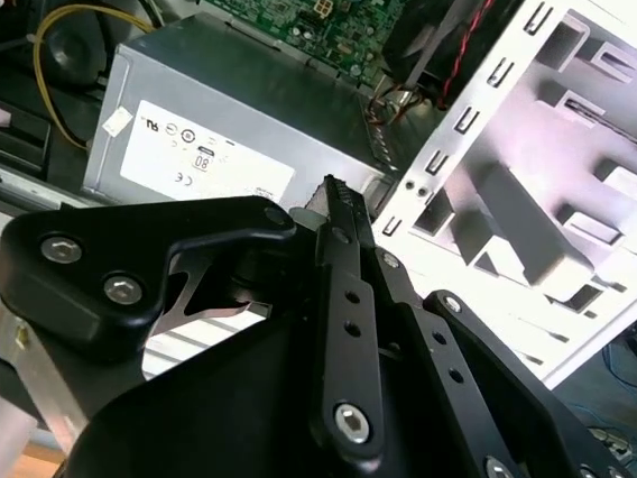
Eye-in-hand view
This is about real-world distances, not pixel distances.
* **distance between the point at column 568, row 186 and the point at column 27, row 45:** 0.446 m
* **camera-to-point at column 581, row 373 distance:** 1.580 m
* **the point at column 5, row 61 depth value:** 0.318 m
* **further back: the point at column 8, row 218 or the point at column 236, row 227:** The point at column 8, row 218
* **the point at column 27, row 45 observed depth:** 0.320 m
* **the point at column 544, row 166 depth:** 0.373 m
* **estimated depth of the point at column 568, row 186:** 0.382 m
